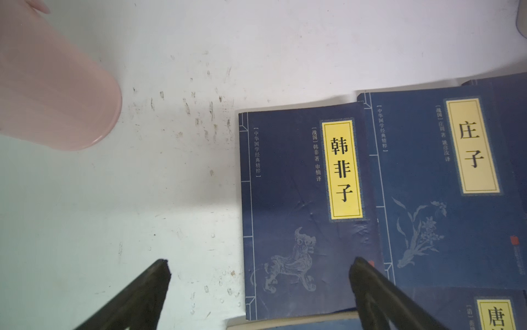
What's the camera depth reading for the book at (x=310, y=216) in cm?
=> 17.7 centimetres
What's the camera depth reading for the blue cover at (x=454, y=236) in cm?
=> 17.5 centimetres
The book at (x=310, y=216) is to the right of the end effector, true?
=> Yes
